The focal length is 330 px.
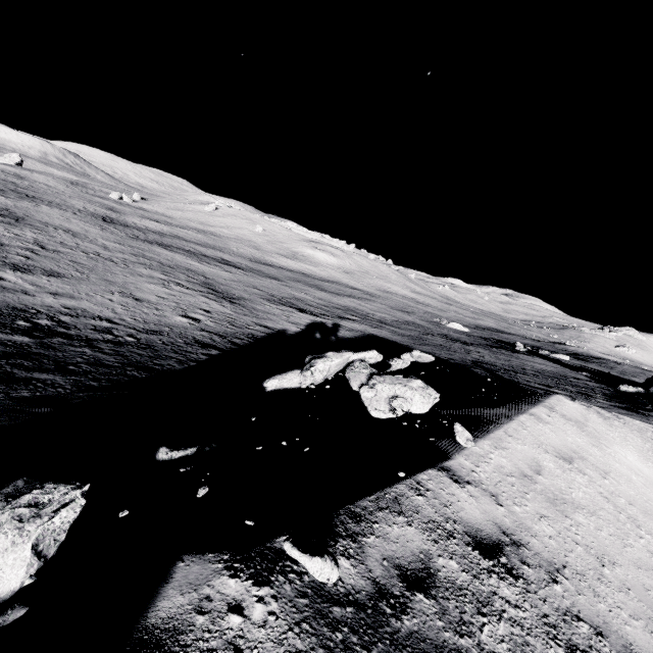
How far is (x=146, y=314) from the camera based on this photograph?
72.1 feet

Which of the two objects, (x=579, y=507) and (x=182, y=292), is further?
(x=182, y=292)

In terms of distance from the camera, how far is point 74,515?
8.10 ft

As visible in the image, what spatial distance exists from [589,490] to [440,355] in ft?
88.7

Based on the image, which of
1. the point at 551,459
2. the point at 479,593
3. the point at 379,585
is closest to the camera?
the point at 379,585

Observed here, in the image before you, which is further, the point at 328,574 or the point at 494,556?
the point at 494,556

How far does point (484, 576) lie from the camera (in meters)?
3.42

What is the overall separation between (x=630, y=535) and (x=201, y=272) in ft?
140

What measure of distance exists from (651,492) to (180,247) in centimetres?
6105

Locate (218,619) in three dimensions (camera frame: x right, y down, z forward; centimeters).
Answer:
(-71, 195, 217)

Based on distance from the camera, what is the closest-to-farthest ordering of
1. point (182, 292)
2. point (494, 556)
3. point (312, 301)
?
point (494, 556)
point (182, 292)
point (312, 301)

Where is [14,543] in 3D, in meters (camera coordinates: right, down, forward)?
(-2.13, 1.48, 2.23)

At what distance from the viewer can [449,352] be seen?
35.4 m

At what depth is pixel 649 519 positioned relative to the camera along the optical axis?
6.13 m

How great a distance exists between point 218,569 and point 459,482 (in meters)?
3.56

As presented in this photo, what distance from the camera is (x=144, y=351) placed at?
15789mm

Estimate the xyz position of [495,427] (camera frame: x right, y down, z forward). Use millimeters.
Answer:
(3457, 2057, 6684)

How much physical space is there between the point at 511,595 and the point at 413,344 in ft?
109

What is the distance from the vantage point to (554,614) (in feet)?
11.2

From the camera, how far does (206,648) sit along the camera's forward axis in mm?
2041

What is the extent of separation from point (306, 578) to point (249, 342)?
19.9m

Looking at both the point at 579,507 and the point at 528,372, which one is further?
the point at 528,372

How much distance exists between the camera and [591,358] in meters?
65.2
